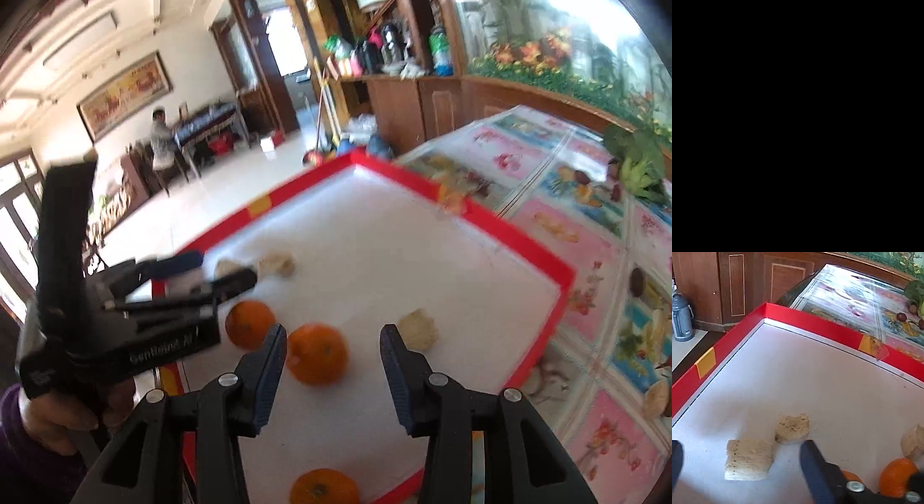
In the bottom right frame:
Guess how far the point at column 847, row 340 is from the lens. 250 mm
Guess how far the red-rimmed white tray near column 681, row 390 is from the lens. 136 mm
Guess how far the point at column 806, row 340 is from the lens. 249 mm
Guess how far the point at column 880, row 423 is from the lens. 183 mm
Guess how far the point at column 752, row 316 is from the lens. 227 mm
